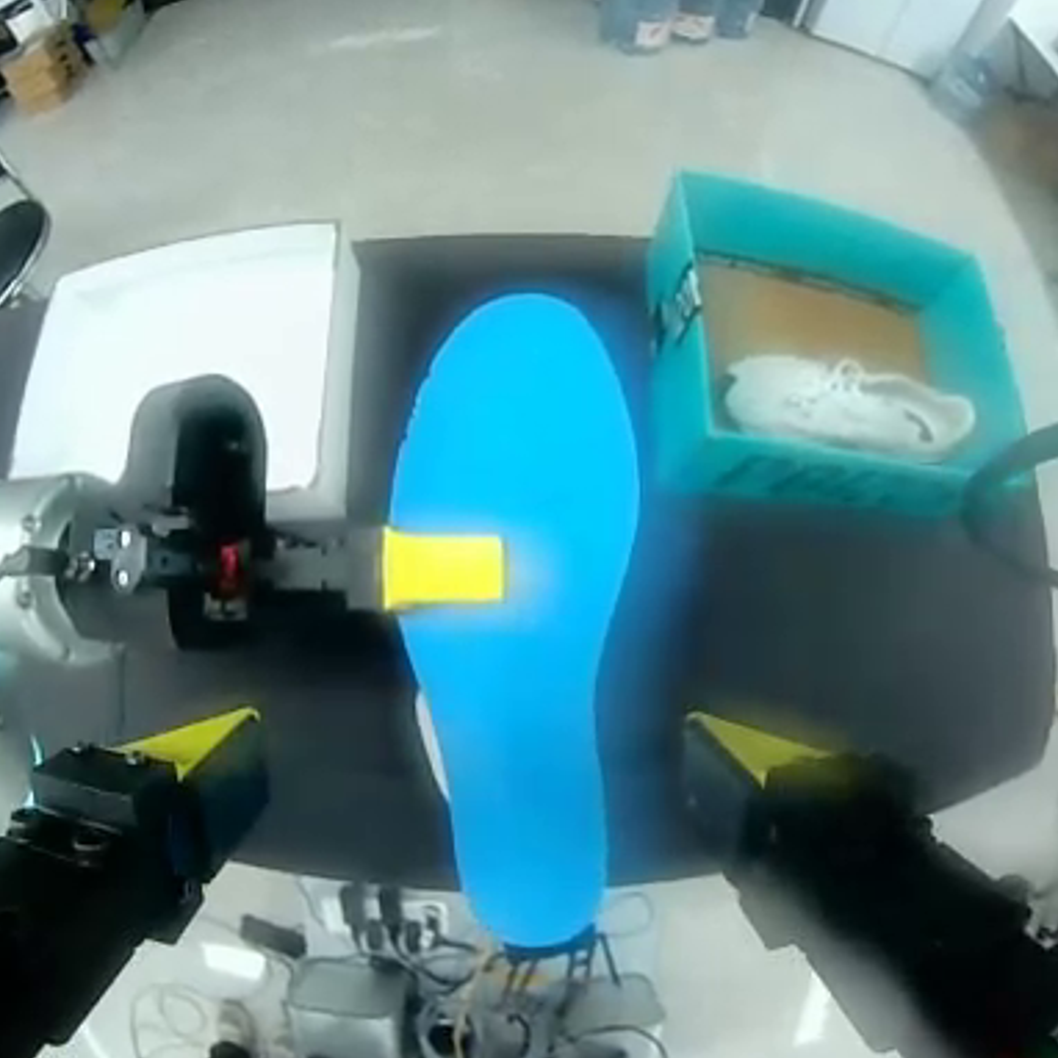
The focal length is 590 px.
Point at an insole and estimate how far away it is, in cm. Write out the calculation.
Pixel: (519, 433)
Edges: (400, 620), (610, 620)
Size in pixels = 610 − 400 = 210 px
True size ≈ 7.3 cm
Distance from the camera = focal length × true size ÷ size in pixels = 590 × 7.3 ÷ 210 = 20.5 cm
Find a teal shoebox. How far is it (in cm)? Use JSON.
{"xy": [760, 270], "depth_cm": 60.2}
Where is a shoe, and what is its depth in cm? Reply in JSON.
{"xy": [779, 394], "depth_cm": 51.0}
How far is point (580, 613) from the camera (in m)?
0.193
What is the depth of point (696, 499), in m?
0.565
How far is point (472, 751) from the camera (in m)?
0.194
